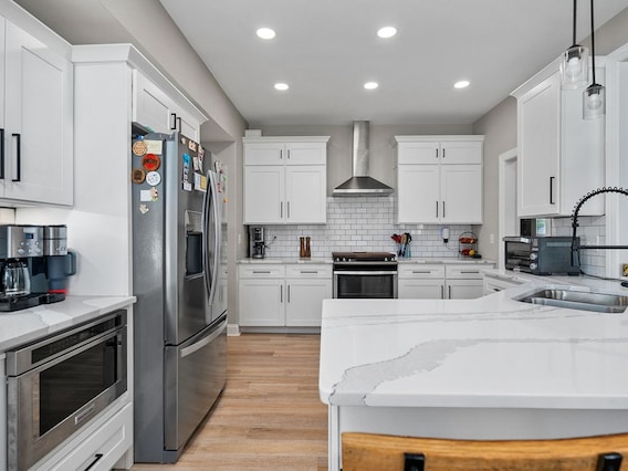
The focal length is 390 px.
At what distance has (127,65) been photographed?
2.04m

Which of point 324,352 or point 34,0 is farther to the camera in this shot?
point 34,0

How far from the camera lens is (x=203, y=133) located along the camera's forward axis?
13.7ft

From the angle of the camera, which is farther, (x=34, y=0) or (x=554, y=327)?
(x=34, y=0)

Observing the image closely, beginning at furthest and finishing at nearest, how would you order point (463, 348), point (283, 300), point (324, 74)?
point (283, 300), point (324, 74), point (463, 348)

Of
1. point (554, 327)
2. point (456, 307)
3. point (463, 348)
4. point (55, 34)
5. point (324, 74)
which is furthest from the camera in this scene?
point (324, 74)

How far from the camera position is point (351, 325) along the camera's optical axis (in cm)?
131

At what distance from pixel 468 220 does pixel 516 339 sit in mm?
3959

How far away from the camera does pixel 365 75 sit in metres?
3.61

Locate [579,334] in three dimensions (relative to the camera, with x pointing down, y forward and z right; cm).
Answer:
(30, 117, 80)

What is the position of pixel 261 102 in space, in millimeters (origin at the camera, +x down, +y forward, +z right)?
(-1498, 4342, -593)

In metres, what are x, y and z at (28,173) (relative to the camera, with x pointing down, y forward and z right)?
(-0.28, 1.74, -1.29)

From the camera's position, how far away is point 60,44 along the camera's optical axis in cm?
195

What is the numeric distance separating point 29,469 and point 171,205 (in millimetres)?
1233

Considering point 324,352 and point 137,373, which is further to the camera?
point 137,373

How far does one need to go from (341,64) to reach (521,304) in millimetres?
2561

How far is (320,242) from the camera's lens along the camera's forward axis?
5.18 meters

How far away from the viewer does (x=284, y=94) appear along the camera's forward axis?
13.4 ft

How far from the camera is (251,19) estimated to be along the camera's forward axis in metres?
2.67

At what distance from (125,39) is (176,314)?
1.57 metres

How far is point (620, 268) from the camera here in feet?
8.77

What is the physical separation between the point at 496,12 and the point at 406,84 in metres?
1.26

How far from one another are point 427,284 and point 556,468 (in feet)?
13.4
